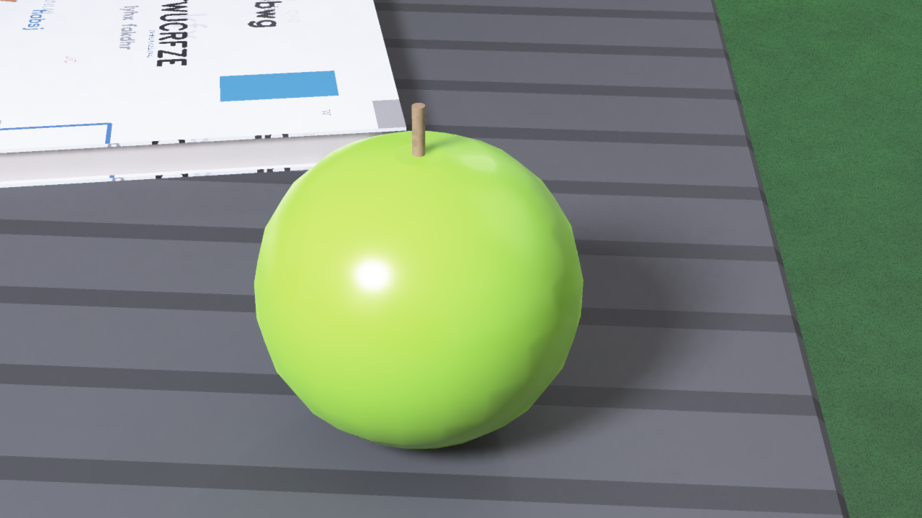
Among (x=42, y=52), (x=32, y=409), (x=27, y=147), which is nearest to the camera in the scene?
(x=32, y=409)

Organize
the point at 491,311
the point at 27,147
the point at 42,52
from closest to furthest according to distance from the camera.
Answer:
the point at 491,311, the point at 27,147, the point at 42,52

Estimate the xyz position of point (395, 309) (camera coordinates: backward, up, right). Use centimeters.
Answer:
(-26.3, -0.9, -1.2)

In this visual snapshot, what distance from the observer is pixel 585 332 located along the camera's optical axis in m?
0.335

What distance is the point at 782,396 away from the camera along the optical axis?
0.315 m

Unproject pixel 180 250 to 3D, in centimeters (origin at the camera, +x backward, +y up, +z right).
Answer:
(-36.4, 0.2, -6.9)

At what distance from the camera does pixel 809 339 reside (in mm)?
1560

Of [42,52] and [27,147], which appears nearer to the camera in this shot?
[27,147]

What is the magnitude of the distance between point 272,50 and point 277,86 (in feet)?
0.087

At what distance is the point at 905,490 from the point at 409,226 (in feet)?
3.889

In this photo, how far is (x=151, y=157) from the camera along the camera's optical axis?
0.394 m

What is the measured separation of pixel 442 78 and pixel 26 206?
5.32 inches

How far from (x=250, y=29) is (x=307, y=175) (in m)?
0.183

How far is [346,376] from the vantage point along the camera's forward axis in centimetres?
26.9

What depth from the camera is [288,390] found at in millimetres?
315

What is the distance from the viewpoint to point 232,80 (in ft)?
1.388

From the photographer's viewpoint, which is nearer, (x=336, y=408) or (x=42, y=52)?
(x=336, y=408)

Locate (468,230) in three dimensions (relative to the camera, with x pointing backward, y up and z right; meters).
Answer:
(-0.266, 0.005, 0.001)

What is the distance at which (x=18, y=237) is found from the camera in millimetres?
368

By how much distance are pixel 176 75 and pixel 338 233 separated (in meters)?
0.175

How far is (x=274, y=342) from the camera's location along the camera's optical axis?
0.920 feet

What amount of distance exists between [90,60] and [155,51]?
19mm

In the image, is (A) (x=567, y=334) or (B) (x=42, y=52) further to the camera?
(B) (x=42, y=52)
